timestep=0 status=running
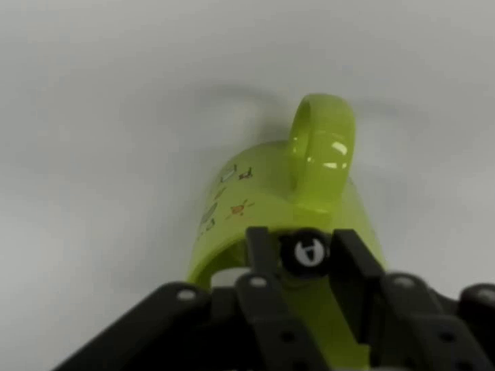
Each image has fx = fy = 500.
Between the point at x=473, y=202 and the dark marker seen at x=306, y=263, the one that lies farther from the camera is the point at x=473, y=202.
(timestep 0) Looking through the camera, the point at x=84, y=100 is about 10.2 in away.
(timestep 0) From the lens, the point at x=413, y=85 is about 9.9 in away.
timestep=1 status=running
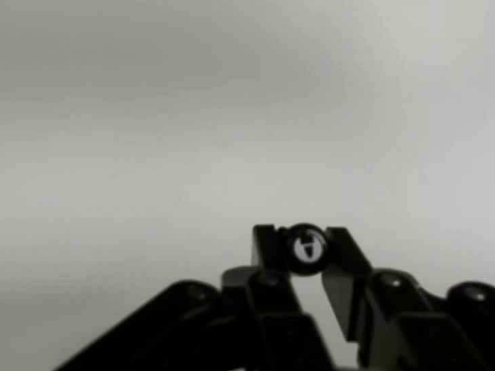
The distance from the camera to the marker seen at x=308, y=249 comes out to 6.1 in.
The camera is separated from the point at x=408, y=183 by 16.9 in.
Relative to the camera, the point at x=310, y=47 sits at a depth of 16.8 in.
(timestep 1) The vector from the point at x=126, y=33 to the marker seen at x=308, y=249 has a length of 12.2 in.
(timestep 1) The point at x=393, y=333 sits 4.2 in from the camera.
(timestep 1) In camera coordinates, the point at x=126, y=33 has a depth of 16.0 in.
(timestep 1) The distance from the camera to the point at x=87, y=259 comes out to 15.2 in.
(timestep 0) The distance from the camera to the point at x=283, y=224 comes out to 6.9 in.
